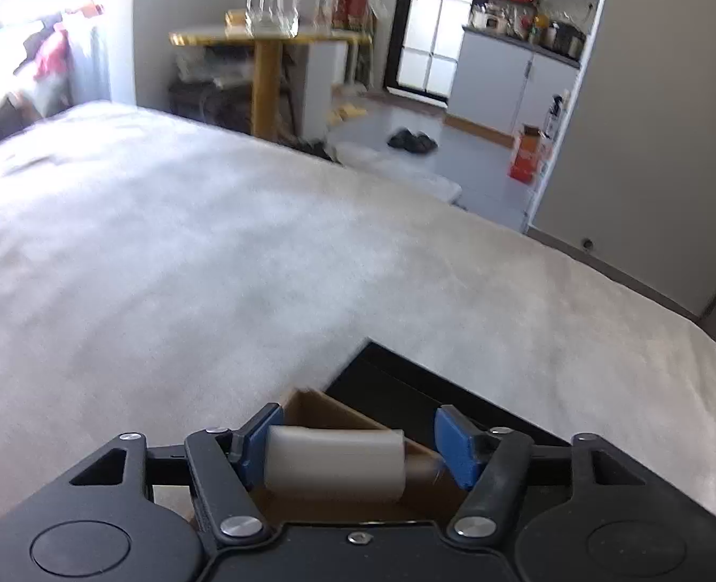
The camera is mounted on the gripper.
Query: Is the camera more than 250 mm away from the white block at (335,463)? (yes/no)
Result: No.
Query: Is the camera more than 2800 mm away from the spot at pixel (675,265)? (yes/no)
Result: No.
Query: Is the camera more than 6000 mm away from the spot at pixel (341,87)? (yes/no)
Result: No.
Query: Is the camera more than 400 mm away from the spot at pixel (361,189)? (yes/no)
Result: Yes.
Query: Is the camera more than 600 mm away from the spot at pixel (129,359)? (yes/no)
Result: No.
